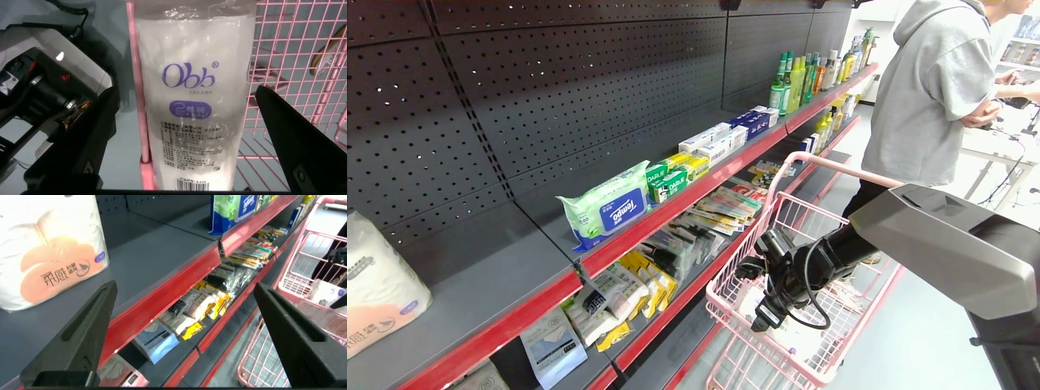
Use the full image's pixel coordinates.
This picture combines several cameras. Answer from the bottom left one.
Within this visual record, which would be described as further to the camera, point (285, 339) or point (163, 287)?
point (163, 287)

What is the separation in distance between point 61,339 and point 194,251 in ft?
0.95

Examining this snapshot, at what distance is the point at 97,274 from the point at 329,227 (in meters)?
3.02

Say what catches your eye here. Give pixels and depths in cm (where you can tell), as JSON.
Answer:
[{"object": "paper roll pack", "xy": [49, 254], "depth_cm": 21.9}, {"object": "cart", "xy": [320, 260]}]

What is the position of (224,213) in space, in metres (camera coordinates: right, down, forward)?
(0.106, -0.167, 0.364)

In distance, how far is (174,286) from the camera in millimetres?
294

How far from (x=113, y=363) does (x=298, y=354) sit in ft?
1.88

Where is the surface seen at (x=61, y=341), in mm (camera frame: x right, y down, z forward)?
(-49, 21, 78)

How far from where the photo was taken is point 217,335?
1.09 meters

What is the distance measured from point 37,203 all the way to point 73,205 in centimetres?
3.7

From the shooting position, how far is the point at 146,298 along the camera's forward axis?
25.7cm

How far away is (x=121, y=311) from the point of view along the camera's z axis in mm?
234

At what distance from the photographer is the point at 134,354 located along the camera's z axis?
61.6 cm

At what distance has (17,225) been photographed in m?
0.18

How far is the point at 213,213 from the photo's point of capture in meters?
0.38

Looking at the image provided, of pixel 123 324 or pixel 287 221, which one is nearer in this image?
pixel 123 324

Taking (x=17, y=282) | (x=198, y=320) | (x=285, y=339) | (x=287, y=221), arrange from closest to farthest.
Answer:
1. (x=285, y=339)
2. (x=17, y=282)
3. (x=198, y=320)
4. (x=287, y=221)

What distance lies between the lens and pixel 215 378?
1.00 m
